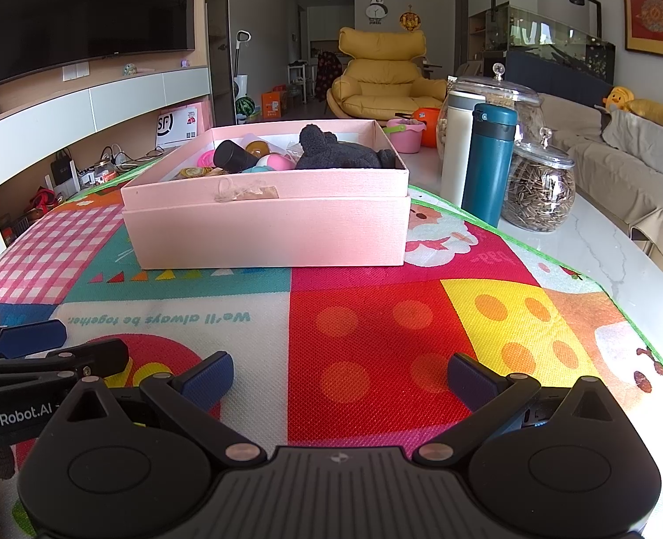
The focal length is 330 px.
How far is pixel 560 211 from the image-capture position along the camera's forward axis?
0.484 metres

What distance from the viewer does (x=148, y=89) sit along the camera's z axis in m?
1.259

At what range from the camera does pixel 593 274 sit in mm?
408

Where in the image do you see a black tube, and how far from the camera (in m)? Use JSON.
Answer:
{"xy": [233, 156], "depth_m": 0.227}

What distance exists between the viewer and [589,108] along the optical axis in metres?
1.497

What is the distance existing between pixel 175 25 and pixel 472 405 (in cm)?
227.7

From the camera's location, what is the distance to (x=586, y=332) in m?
0.178

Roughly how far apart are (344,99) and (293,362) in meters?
1.877

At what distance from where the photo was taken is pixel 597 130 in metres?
1.496

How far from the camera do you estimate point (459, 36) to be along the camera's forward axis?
3988 millimetres

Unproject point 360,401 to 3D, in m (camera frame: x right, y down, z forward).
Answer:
(0.013, 0.058, 0.135)

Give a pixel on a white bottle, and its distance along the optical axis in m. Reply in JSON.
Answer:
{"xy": [456, 143], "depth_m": 0.505}

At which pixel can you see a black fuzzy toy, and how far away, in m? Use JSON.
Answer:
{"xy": [335, 150], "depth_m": 0.205}

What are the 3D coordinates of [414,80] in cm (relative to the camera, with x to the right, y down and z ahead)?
(59.6, -137.7, 203.6)

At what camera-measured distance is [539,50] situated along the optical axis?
1.554m

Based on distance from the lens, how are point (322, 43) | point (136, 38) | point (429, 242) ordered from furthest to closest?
1. point (322, 43)
2. point (136, 38)
3. point (429, 242)

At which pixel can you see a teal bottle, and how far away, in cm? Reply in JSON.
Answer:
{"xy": [488, 161], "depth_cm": 40.5}

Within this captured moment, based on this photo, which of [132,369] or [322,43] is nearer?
[132,369]

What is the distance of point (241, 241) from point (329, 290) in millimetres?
66

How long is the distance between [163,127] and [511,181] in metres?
2.063

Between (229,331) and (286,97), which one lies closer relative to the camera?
(229,331)
